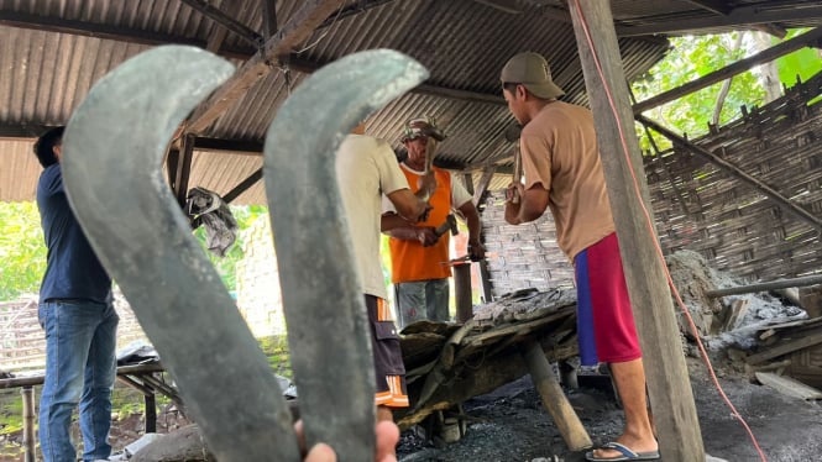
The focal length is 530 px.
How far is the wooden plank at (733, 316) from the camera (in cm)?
483.2
